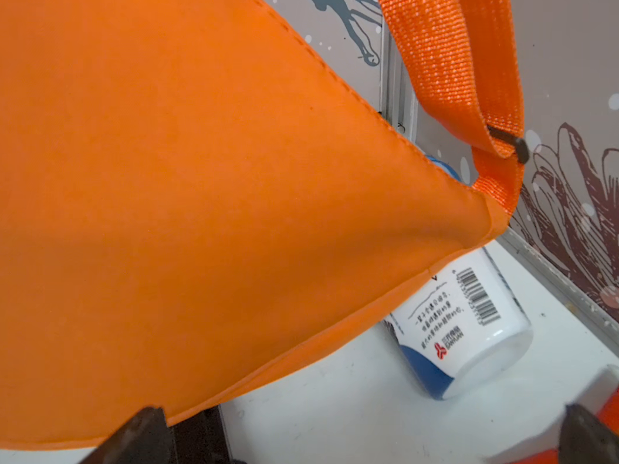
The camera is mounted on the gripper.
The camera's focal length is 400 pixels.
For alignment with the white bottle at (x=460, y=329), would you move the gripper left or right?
right
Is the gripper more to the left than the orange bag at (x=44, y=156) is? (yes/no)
No
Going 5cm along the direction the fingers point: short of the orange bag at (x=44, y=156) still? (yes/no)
No
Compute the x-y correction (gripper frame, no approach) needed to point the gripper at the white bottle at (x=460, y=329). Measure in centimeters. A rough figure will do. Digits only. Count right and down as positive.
5, 5
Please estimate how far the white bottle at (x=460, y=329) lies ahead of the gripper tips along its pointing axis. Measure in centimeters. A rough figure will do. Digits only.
8
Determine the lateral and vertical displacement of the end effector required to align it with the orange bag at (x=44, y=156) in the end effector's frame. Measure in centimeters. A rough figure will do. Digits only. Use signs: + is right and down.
-8, -5
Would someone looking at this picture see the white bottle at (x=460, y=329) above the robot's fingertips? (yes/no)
Yes
